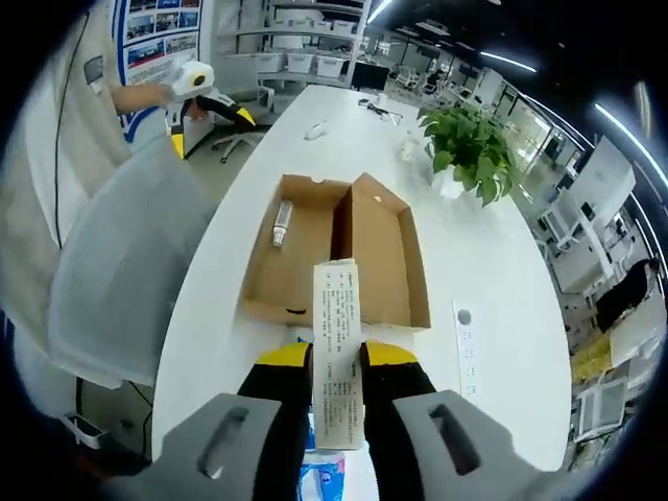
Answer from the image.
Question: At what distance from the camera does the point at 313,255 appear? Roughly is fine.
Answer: 45 cm

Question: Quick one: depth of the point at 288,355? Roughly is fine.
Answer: 9 cm

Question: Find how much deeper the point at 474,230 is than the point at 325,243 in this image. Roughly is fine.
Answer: 14 cm

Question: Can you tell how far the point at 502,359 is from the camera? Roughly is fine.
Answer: 36 cm

